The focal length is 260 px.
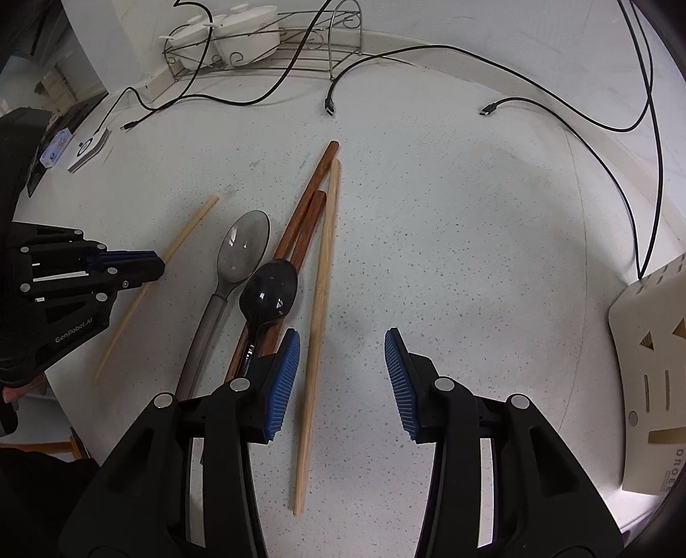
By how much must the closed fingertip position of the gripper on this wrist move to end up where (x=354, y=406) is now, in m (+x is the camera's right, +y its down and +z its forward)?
(0.006, 0.037, 0.003)

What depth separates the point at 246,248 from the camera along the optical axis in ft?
0.51

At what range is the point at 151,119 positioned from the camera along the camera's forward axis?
263 millimetres

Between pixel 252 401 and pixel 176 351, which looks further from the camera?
pixel 176 351

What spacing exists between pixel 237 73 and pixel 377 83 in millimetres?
204

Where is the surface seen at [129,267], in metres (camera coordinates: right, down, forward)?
(-0.136, -0.003, 0.129)

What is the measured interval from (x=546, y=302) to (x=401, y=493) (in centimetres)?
15.7

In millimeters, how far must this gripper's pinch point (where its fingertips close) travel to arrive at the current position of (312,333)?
23

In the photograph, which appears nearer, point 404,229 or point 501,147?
point 404,229

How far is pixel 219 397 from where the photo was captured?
0.07 meters

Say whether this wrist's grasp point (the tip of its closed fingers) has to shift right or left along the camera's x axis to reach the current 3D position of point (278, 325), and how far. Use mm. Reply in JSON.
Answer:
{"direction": "left", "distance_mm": 37}

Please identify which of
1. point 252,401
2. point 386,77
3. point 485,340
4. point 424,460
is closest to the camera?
point 252,401

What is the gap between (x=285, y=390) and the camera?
0.09 meters

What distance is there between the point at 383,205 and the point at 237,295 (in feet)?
0.37

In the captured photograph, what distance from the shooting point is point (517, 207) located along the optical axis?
0.562 feet

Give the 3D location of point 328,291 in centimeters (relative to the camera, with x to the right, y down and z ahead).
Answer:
(-0.8, 1.1, 15.7)

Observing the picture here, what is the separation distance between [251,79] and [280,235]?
0.26m

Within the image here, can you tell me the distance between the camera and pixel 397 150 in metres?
0.20

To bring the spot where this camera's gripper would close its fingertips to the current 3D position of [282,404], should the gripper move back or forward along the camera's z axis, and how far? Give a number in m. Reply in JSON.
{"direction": "back", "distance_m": 0.047}

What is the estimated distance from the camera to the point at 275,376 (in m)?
0.08

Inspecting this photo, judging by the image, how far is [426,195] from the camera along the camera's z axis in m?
0.18

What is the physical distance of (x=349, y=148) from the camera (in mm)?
198

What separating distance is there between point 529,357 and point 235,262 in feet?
0.65

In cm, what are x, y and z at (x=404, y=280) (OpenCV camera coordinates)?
(3.8, 0.5, 15.7)

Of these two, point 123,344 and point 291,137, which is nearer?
point 123,344

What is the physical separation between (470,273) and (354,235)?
0.08 m

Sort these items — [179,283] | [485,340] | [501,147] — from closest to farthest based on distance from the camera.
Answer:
[485,340] → [179,283] → [501,147]
